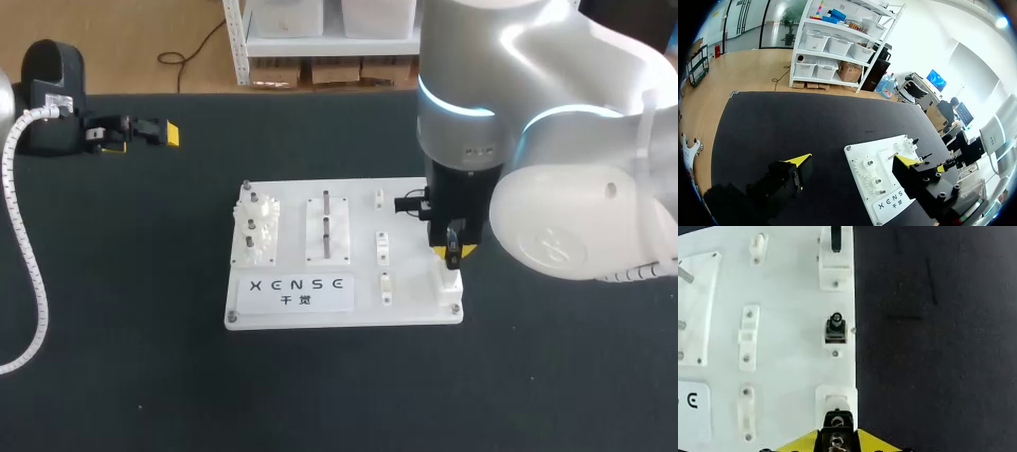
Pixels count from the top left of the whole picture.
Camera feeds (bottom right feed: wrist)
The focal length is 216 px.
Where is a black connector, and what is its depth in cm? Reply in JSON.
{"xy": [835, 331], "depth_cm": 16.2}
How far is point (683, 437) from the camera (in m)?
0.16
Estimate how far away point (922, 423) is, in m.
0.19
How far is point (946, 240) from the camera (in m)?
0.21
